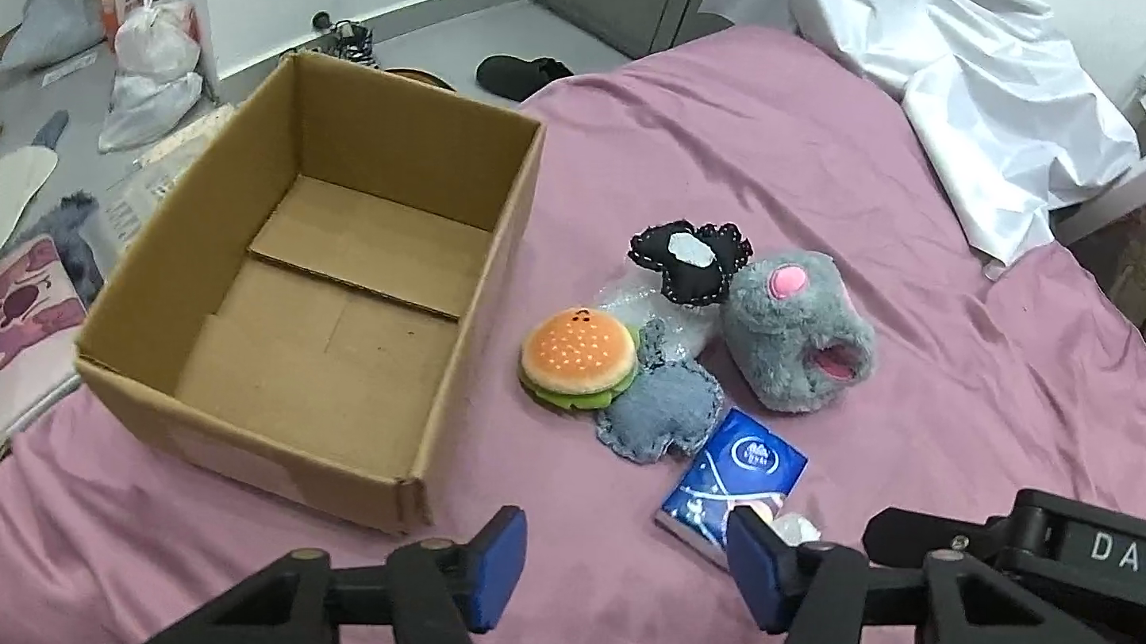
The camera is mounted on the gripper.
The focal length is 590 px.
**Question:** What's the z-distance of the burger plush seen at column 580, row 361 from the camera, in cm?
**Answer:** ~28.1 cm

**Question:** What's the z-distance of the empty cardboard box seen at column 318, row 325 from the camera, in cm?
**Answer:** ~27.6 cm

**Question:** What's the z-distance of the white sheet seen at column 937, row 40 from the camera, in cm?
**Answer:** ~60.3 cm

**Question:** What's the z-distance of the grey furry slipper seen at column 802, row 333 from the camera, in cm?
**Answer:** ~28.2 cm

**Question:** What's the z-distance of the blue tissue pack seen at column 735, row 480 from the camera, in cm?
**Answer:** ~27.9 cm

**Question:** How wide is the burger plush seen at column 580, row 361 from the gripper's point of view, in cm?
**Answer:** ~5.9 cm

